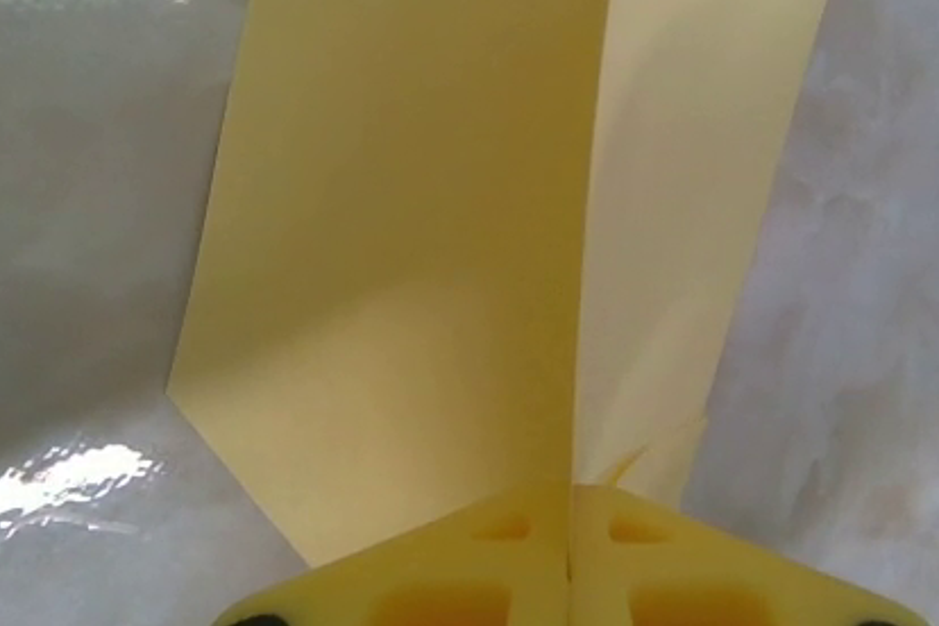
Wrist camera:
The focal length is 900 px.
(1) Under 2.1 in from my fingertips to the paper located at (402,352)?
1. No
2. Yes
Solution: 2.
